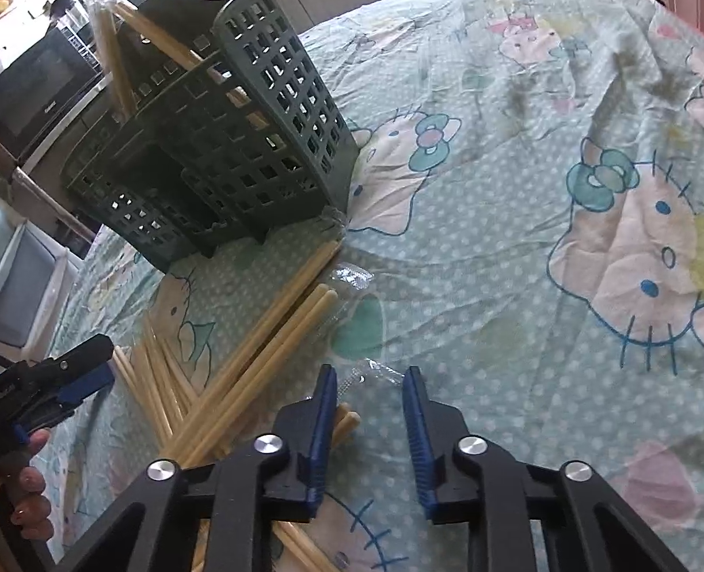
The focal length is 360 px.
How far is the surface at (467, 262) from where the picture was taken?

5.4 in.

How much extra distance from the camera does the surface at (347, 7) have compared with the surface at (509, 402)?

42.5 in.

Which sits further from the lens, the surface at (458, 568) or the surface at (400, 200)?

The surface at (400, 200).

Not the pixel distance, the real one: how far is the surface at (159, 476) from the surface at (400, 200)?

6.0 in.

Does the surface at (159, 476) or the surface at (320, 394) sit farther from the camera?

The surface at (320, 394).

